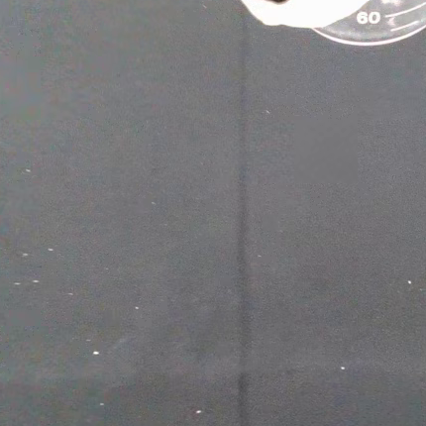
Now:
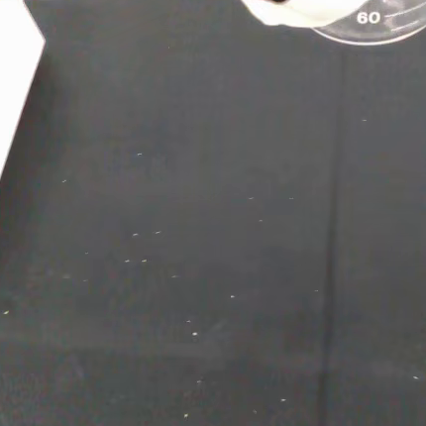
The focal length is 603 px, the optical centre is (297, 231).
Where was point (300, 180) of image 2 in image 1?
[204, 181]
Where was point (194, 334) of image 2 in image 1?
[95, 353]
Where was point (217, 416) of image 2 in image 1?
out of view
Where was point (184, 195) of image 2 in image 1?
[78, 209]
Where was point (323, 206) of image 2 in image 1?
[230, 204]
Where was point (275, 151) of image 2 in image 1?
[175, 154]
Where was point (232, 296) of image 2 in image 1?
[136, 308]
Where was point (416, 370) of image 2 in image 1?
[342, 360]
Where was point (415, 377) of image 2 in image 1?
[341, 368]
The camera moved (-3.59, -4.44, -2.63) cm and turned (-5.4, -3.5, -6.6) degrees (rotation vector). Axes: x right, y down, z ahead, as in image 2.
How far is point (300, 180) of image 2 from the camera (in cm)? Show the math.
Match in image 1: (204, 181)
Lens distortion: small
Corrected for the turn = (204, 181) rotated by (5.4, 3.5, 6.6) degrees = (250, 115)
Disparity in y = 115 - 180 = -65 px
Pixels from centre = 115 - 231 = -116 px
Depth = (focal length * move down - pixels from centre * move ahead) / disparity = (603 * (-4.44) - (-116) * (-2.63)) / (-65) = (-2677.32 - 305.08) / (-65) = -2982.4 / (-65) = 45.9 cm
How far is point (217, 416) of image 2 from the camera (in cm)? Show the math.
Match in image 1: out of view, so can't triangulate
Depth: about 38.8 cm
